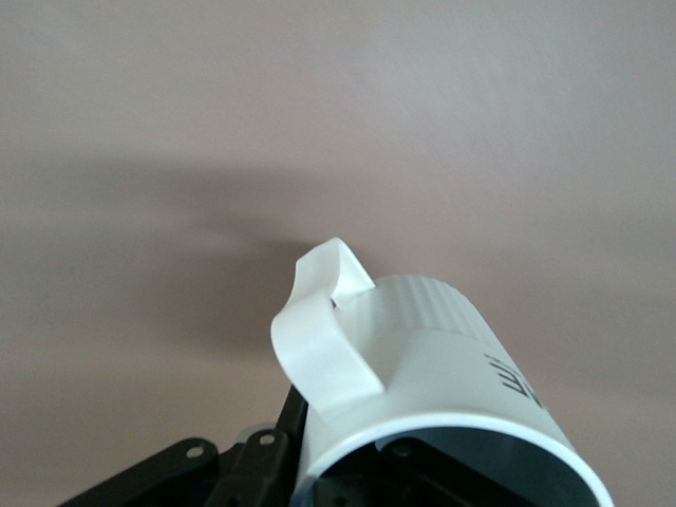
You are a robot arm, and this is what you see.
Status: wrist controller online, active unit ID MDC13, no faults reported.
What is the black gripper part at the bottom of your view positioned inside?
Part of the black gripper is inside the open end of a white cup.

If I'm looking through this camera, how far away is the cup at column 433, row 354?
I'd say 4.9 inches.

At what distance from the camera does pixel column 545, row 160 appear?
It's 10.8 inches away.

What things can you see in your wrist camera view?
I can see a white cup with a handle and dark markings, black gripper parts, and a plain beige-grey surface with a shadow on it.

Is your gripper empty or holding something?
Holding something

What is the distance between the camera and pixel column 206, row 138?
It's roughly 10.7 inches from the lens.

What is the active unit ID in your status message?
MDC13

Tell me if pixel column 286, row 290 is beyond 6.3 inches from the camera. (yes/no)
yes

